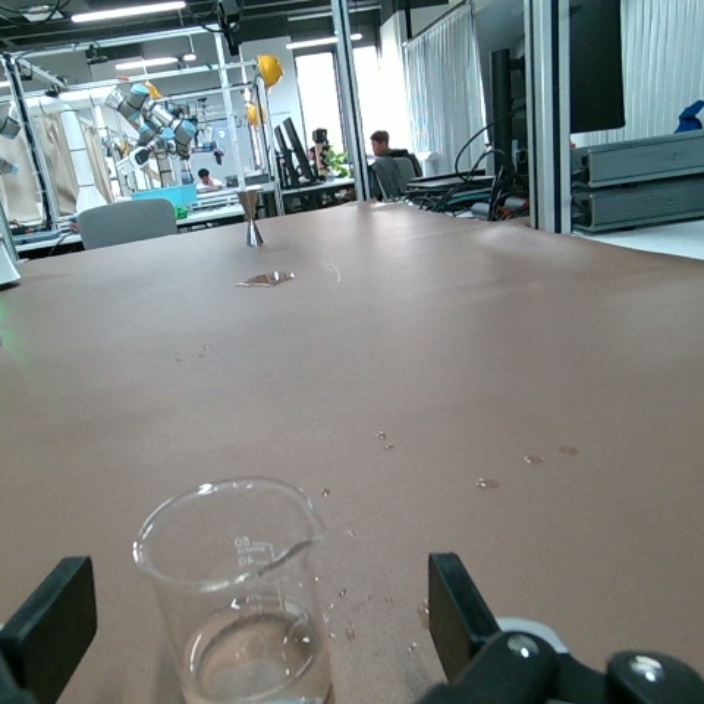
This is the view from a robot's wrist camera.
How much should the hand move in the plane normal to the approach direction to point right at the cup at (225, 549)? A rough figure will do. Move 2 cm to the left and 3 cm down.
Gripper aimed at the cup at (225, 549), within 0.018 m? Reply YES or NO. NO
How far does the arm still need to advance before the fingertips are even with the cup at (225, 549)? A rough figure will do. The cup at (225, 549): 7 cm.
